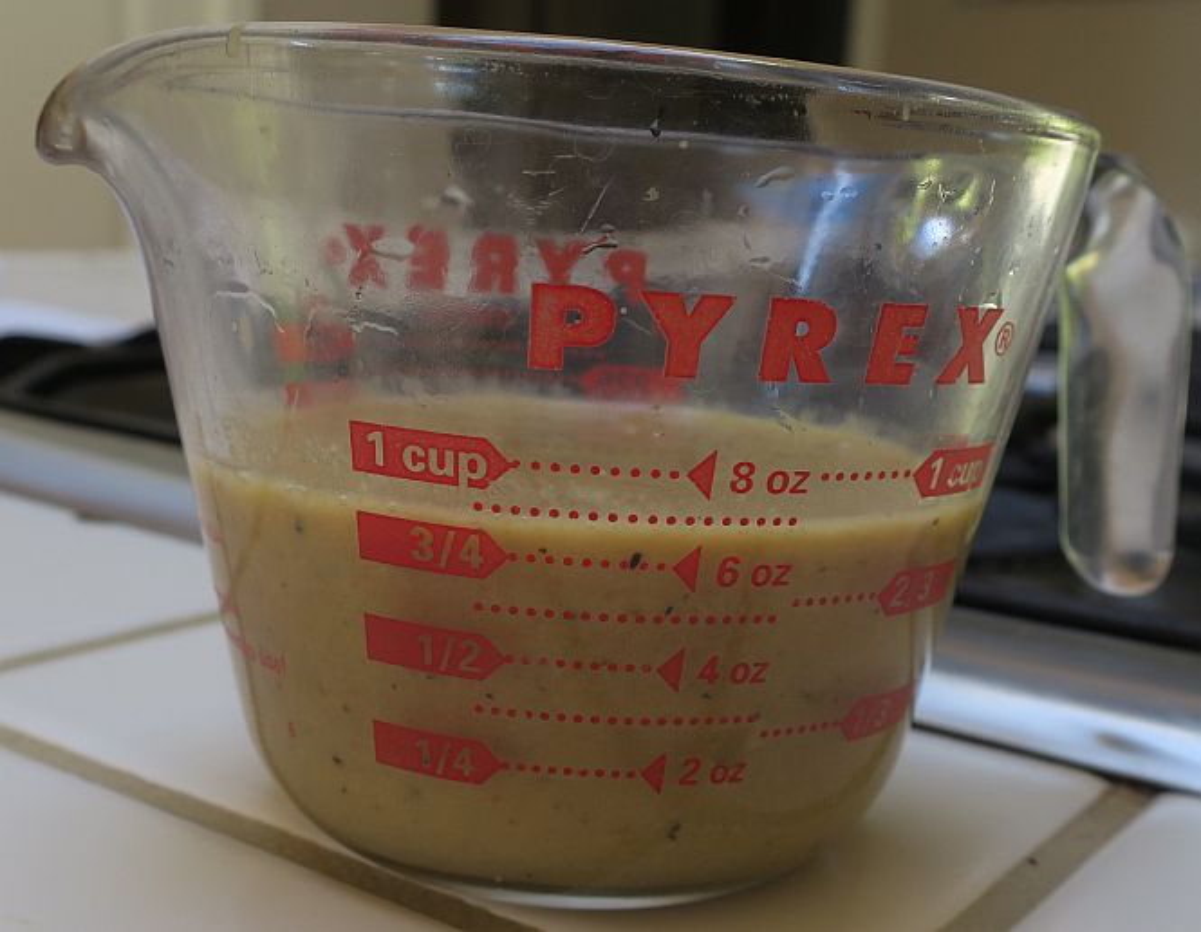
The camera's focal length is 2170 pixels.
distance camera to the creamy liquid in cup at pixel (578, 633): 22 centimeters
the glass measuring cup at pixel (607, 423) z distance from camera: 23 centimeters
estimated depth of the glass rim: 21 centimeters
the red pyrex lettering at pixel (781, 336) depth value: 22 centimeters
